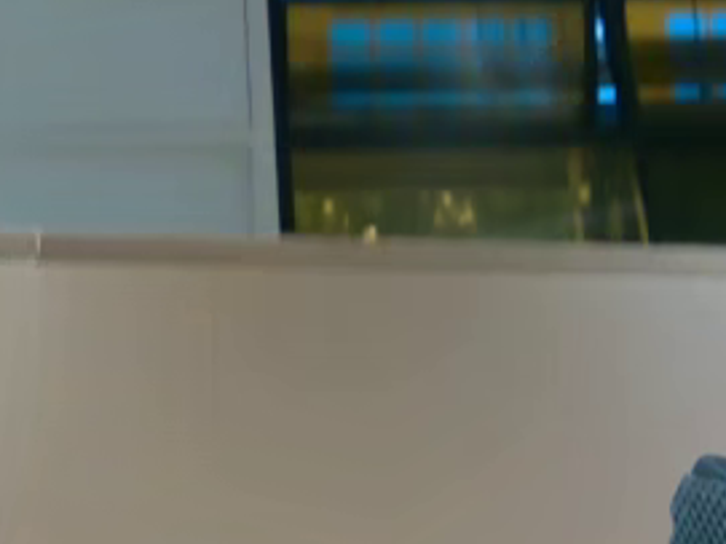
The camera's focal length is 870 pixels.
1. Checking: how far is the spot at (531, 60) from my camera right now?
Looks like 2.9 m.
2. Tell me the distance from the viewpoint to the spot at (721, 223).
2.8 m from the camera.
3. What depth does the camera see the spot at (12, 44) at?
Roughly 2.7 m.
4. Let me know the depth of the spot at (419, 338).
Maybe 0.9 m.
